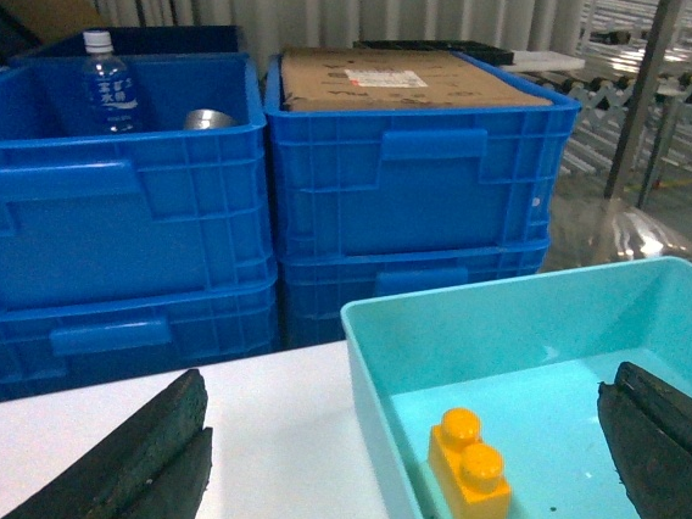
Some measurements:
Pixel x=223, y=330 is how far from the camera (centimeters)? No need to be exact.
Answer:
~51 cm
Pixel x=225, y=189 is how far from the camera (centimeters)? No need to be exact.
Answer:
~44 cm
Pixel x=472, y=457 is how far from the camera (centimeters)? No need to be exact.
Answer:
~30 cm
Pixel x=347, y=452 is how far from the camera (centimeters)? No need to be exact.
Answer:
~37 cm
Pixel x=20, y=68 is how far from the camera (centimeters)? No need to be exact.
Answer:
~68 cm
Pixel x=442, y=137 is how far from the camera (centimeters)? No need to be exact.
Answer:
~47 cm
